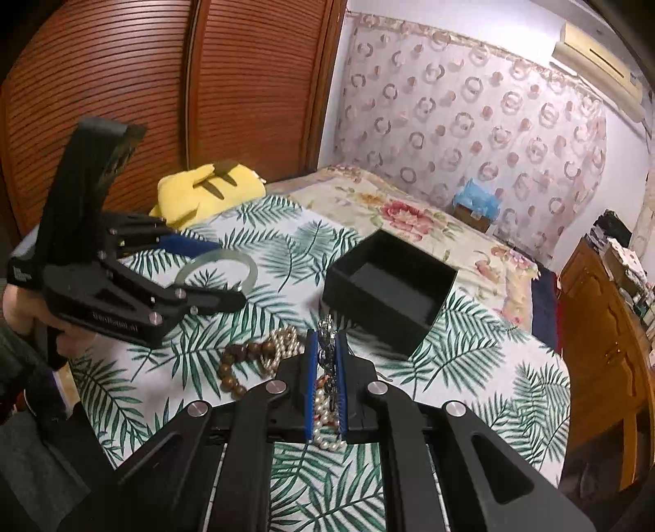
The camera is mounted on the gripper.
1. Work out how far point (298, 112) is from point (268, 263). [cm] Answer in a sentence.
Measured in 3D, the distance from point (298, 112) to point (268, 263) is 111.6 centimetres.
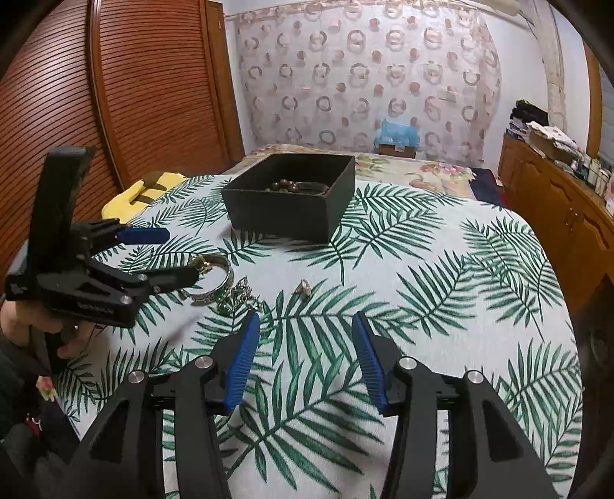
2. Work out how far point (147, 329) is from point (507, 260). [cm] Answer in a sentence.
Measured in 3D, the distance from point (147, 329) to point (507, 260) is 38.9 centimetres.
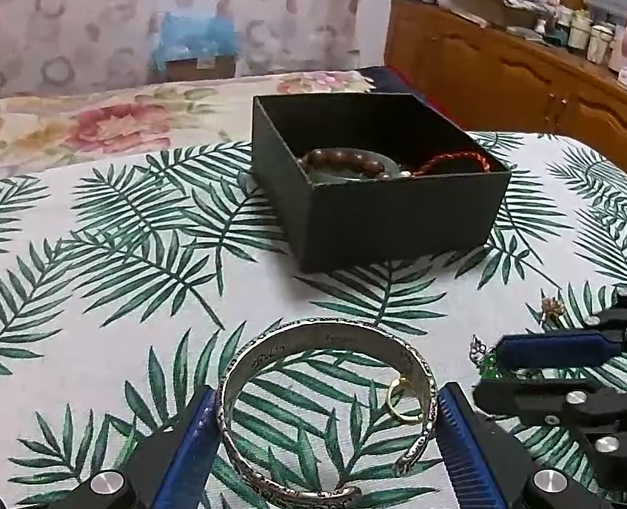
3. Work out how far point (326, 44) is from point (153, 335). [cm] Answer in a sentence.
Measured in 3D, the distance from point (326, 44) to point (153, 335) is 216.7 centimetres.
